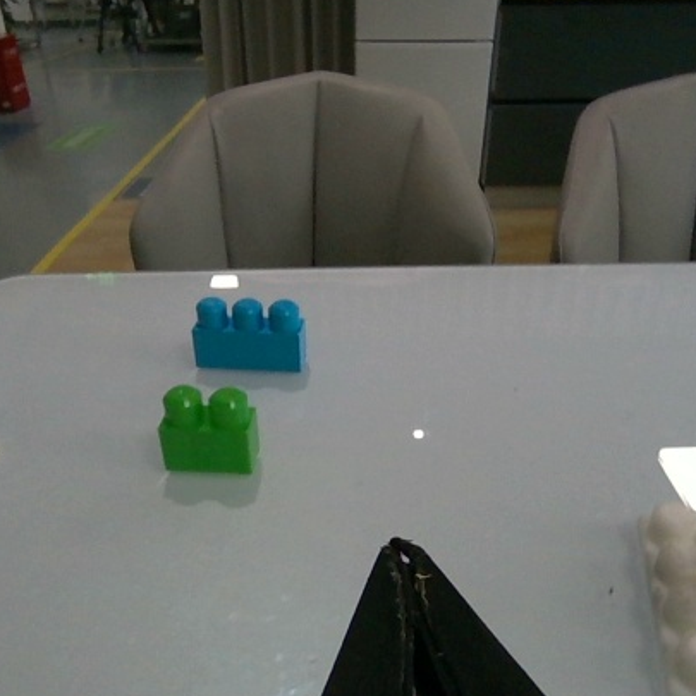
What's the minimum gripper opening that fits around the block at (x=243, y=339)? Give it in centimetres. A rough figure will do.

About 6 centimetres.

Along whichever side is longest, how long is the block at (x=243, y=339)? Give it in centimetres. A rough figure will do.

Around 10 centimetres, longest side.

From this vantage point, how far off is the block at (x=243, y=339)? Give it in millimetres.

The depth is 595 millimetres.

